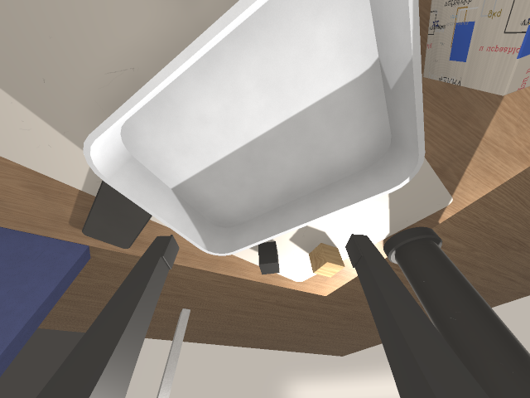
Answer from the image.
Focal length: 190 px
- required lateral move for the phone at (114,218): Left.
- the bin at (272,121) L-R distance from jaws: 1 cm right.
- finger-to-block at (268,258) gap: 22 cm.
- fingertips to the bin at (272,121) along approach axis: 14 cm.
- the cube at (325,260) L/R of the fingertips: Right.
